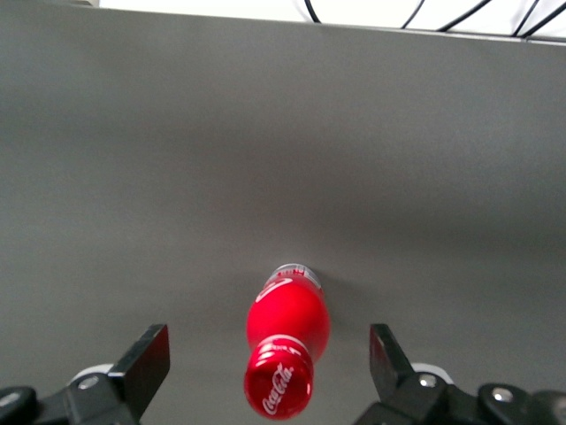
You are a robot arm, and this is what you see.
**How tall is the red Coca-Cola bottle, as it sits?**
It's 18.6 centimeters tall.

